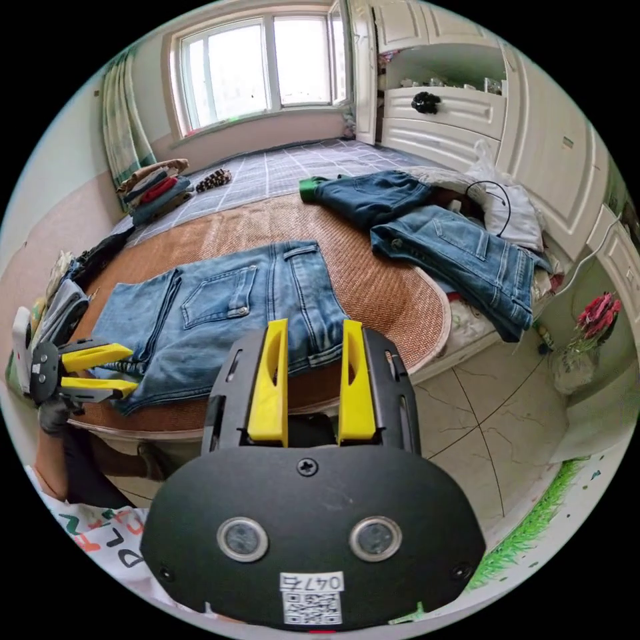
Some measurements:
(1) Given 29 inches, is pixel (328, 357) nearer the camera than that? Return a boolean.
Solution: true
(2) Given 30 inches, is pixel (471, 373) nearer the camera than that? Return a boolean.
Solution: false
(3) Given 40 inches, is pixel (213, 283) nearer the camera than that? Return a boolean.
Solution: true
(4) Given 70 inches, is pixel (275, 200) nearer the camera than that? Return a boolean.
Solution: true
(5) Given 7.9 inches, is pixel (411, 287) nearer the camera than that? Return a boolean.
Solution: false
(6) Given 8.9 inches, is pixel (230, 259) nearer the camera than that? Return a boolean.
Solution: false
